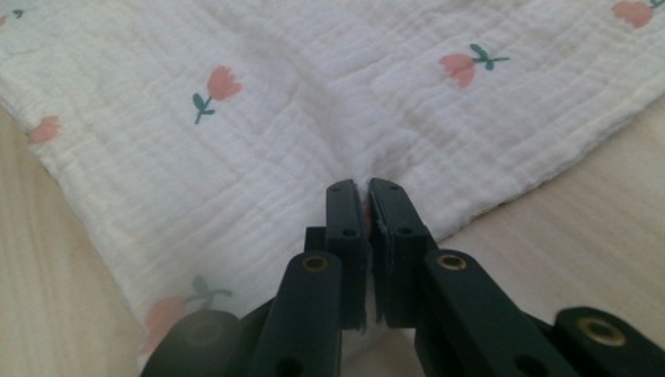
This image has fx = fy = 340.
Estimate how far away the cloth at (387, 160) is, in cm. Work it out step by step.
Actual size: about 18.8 cm
Endpoints: (41, 160), (579, 160)
Apparent size = 579 - 41 = 538 px
Depth = focal length * actual size / apparent size = 340 * 18.8 / 538 = 11.9 cm
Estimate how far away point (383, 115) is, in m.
0.118
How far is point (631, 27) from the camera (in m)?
0.141
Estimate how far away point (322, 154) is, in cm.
11.1
